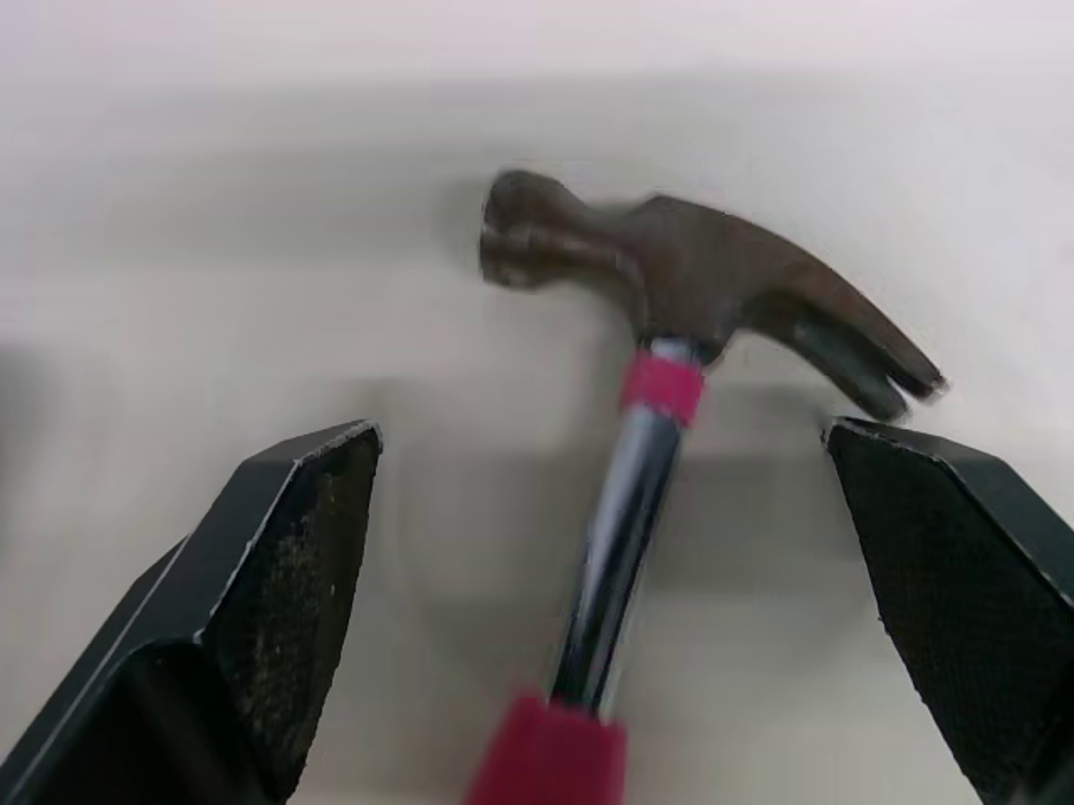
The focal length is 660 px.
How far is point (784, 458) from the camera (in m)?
0.10
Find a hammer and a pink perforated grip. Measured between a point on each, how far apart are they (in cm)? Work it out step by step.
Hammer: at (695, 275), depth ≈ 9.6 cm
Pink perforated grip: at (554, 755), depth ≈ 7.7 cm
Difference in the image plane ≈ 6.4 cm
Depth difference = 9.6 - 7.7 = 1.9 cm
Straight-line distance = √(difference in the image plane² + depth difference²) = √(6.4² + 1.9²) = 6.7 cm
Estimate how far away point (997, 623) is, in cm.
6.3
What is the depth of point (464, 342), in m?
0.11
